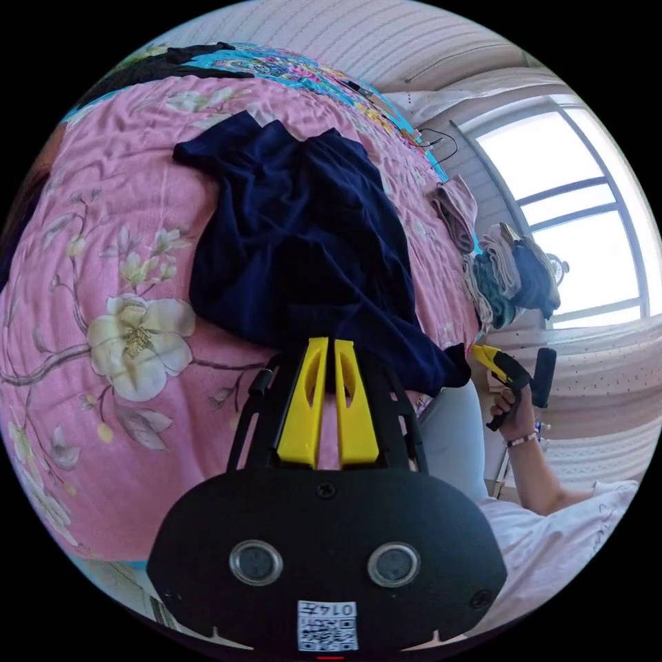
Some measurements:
**Question:** is the camera less than 7 cm away from the point at x=278, y=226
**Answer:** No.

**Question:** Depth check: is the point at x=306, y=207 in front of the point at x=210, y=369 from the camera's point of view?
**Answer:** No.

**Question:** What depth would a depth sensor at the camera report for the point at x=205, y=261 (cm)?
**Answer:** 13.1 cm.

**Question:** Depth estimate for the point at x=283, y=285, please. [cm]
**Answer:** 17.8 cm.

